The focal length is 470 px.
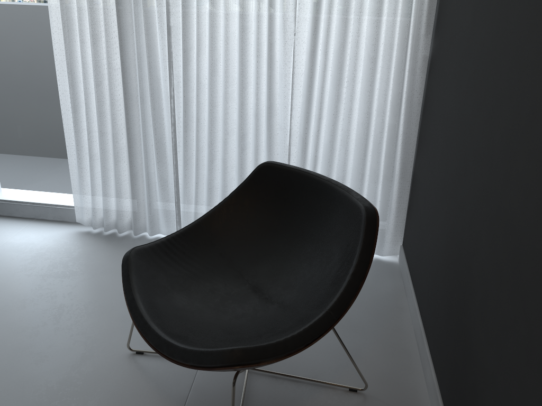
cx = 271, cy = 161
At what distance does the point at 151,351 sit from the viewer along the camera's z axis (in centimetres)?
183

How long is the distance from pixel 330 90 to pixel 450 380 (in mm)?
1352

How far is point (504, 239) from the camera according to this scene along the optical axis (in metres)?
1.14

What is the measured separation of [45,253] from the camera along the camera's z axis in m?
2.49

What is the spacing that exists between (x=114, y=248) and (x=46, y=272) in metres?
0.35

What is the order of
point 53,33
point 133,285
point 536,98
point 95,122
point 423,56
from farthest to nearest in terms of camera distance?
1. point 95,122
2. point 53,33
3. point 423,56
4. point 133,285
5. point 536,98

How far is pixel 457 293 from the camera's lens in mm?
1474

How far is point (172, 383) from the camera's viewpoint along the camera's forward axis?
170 centimetres

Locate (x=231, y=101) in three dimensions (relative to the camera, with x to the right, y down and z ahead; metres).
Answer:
(-0.20, -0.30, 2.36)

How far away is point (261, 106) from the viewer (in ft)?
7.70

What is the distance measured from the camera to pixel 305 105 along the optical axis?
2.29 meters

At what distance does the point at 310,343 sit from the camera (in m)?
1.35

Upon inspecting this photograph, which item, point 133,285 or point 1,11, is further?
point 1,11

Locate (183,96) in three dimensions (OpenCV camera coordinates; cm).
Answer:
(-43, -32, 232)

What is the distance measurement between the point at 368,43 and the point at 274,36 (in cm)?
44

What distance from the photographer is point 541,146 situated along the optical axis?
0.98 m

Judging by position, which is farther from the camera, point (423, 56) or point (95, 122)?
point (95, 122)

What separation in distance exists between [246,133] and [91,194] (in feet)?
3.17

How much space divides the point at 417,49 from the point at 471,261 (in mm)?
1116

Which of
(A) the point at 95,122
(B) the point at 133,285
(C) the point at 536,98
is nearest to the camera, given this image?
(C) the point at 536,98

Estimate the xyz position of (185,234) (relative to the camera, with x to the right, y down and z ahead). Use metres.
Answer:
(-0.34, 0.29, 1.86)

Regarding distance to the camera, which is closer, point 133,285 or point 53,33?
point 133,285

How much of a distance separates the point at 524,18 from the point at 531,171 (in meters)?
0.38
